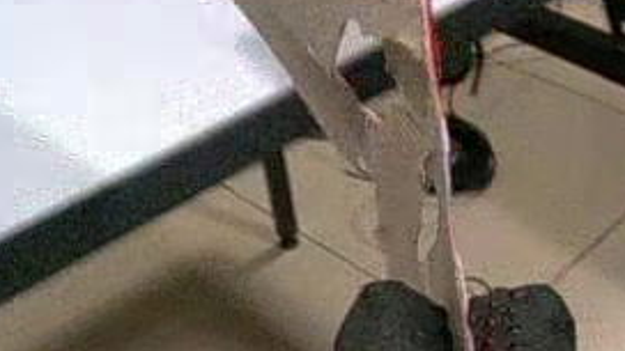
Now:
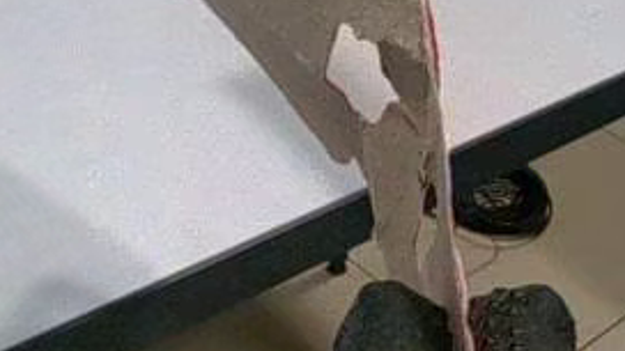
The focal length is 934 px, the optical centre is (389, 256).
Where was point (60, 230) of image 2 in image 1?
out of view
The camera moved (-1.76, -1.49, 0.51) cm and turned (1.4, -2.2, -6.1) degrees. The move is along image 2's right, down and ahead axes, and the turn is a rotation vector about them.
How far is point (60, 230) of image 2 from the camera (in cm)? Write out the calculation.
Match in image 1: out of view, so can't triangulate
Depth ≈ 21.0 cm
